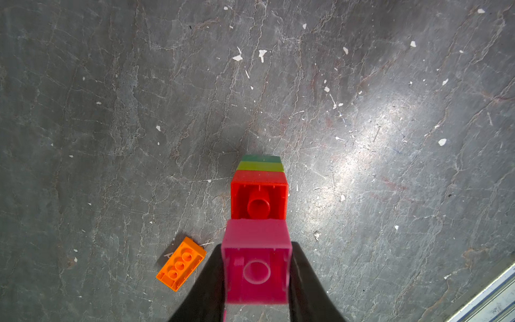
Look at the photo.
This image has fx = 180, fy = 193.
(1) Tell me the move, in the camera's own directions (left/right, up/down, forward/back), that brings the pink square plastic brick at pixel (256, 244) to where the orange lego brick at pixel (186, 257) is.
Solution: 8.6 cm left, then 8.3 cm down, then 14.5 cm forward
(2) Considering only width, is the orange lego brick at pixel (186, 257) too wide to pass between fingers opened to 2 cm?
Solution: Yes
